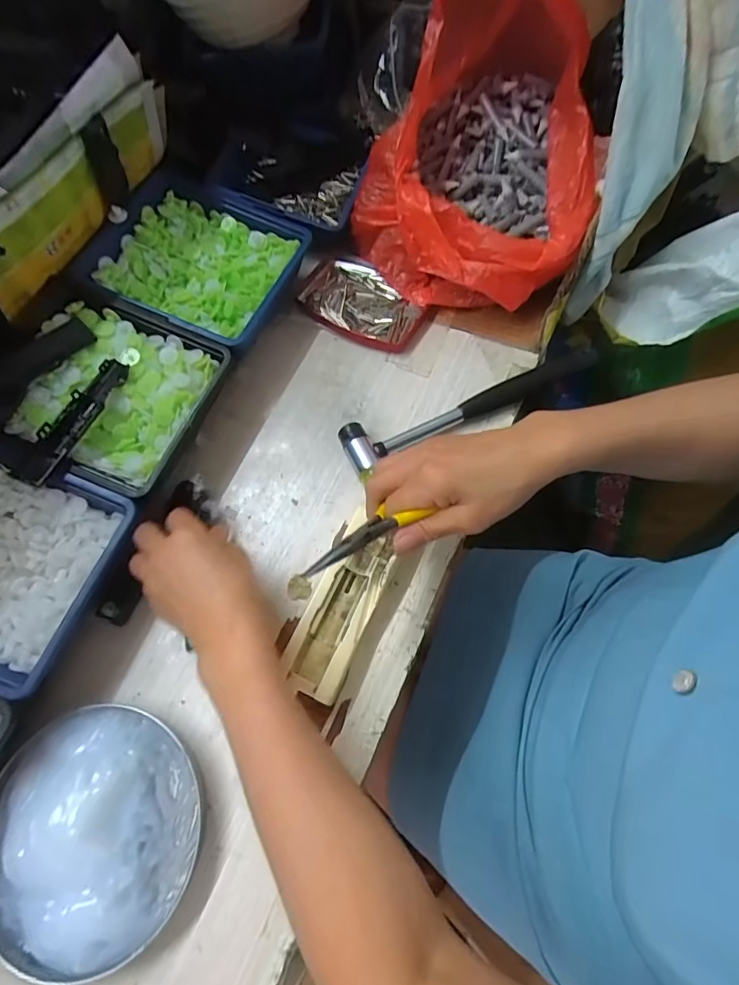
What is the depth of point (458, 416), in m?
0.419
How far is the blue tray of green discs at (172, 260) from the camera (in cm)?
46.2
